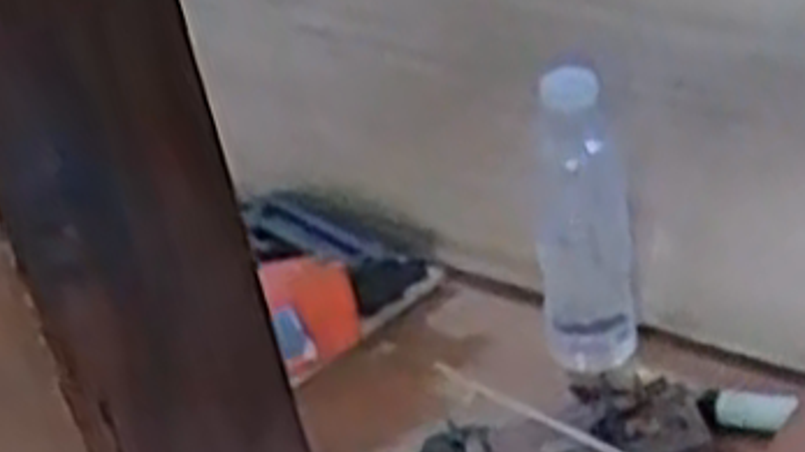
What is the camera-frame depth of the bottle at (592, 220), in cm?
90.9
